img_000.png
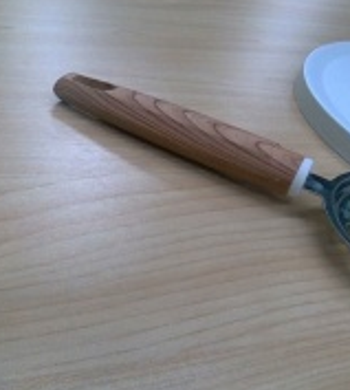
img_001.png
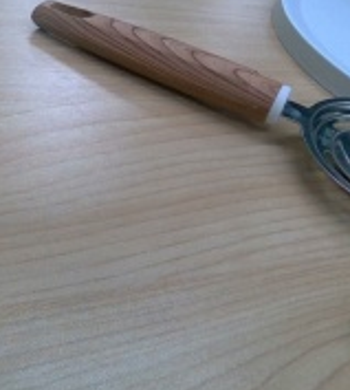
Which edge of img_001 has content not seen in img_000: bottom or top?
bottom
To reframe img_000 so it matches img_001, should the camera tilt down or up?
down
